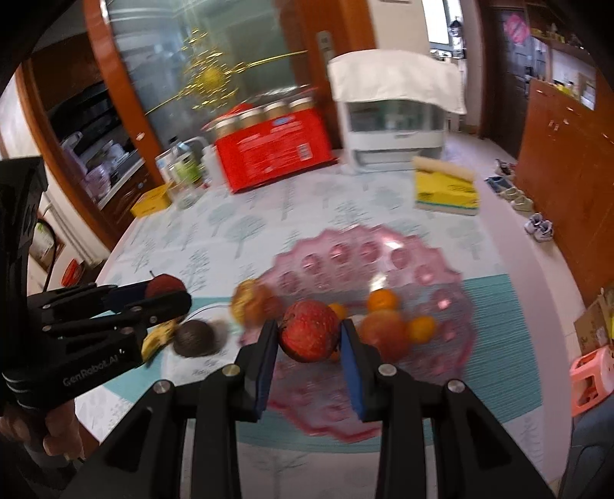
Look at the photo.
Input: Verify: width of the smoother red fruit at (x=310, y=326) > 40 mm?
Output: No.
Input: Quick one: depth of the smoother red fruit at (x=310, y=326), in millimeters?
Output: 108 mm.
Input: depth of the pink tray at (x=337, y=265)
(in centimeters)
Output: 34.0 cm.
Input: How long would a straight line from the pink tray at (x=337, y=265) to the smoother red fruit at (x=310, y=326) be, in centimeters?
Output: 23.8 cm.
